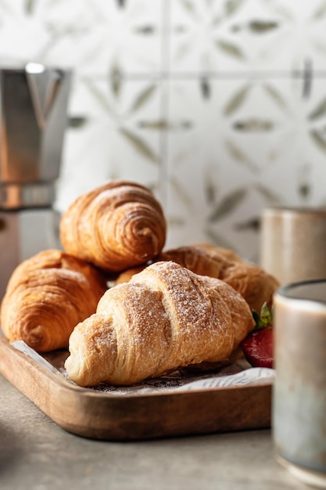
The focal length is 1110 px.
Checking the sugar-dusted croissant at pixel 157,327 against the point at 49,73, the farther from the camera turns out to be the point at 49,73.
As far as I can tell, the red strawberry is 76.1 cm from the camera.
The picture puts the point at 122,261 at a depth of 83.2 cm.
